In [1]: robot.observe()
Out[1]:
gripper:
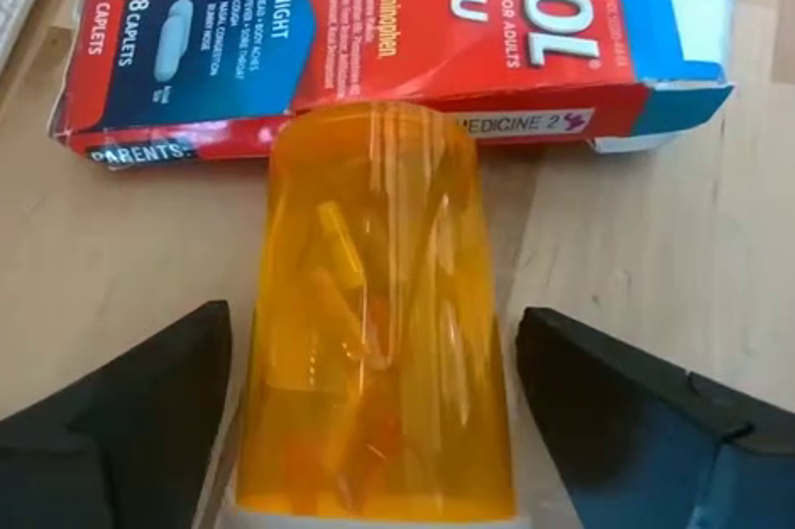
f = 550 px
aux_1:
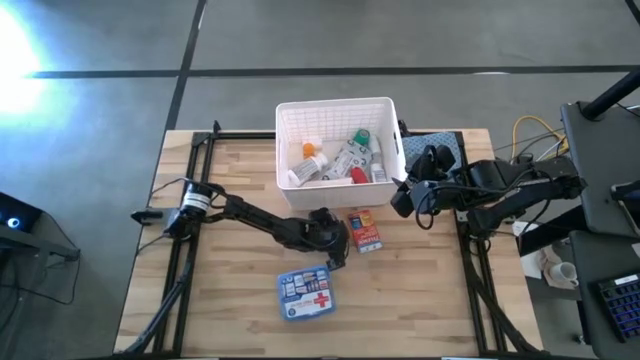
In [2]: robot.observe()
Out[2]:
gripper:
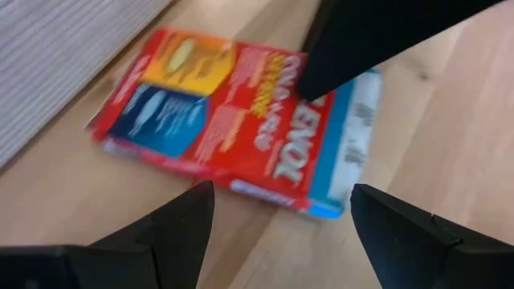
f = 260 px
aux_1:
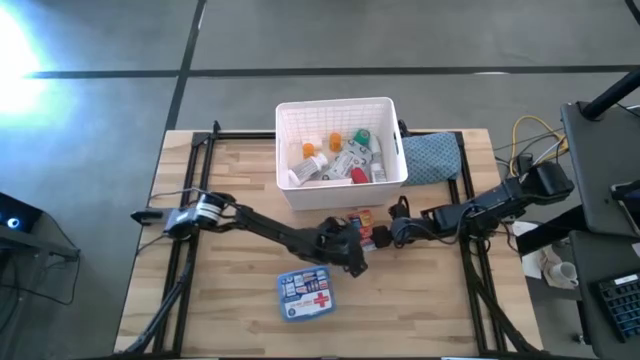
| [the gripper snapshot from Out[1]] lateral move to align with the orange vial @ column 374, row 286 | 0.1in to the left. |
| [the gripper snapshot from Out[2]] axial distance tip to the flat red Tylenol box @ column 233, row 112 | 1.4in. |
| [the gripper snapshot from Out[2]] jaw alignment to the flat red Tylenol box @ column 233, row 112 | 0.9in to the left, then 1.0in up. |
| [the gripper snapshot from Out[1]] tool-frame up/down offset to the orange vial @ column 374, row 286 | 0.7in up. |
